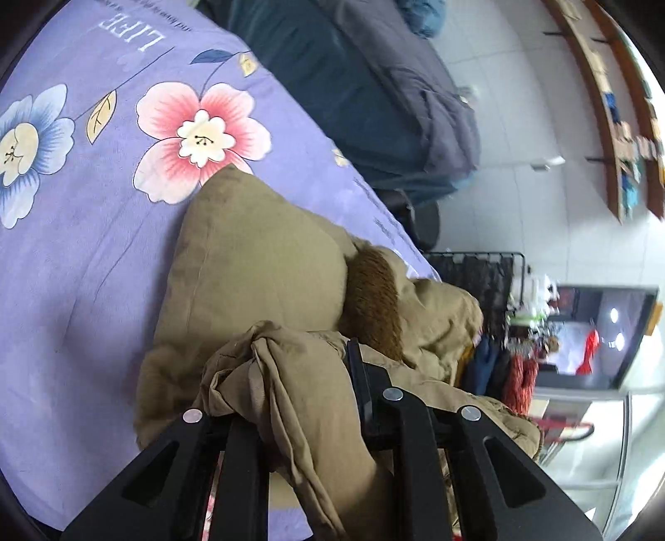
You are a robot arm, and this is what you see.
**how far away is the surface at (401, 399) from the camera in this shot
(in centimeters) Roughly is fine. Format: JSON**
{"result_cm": 8}

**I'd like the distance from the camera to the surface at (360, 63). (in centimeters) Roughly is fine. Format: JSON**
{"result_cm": 56}

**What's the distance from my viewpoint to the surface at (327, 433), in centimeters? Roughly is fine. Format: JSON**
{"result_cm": 6}

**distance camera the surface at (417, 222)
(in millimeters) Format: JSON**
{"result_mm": 1089}

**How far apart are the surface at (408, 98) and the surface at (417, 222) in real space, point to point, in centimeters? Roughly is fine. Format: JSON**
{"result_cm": 61}

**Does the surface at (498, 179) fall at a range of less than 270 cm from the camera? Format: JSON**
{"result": true}

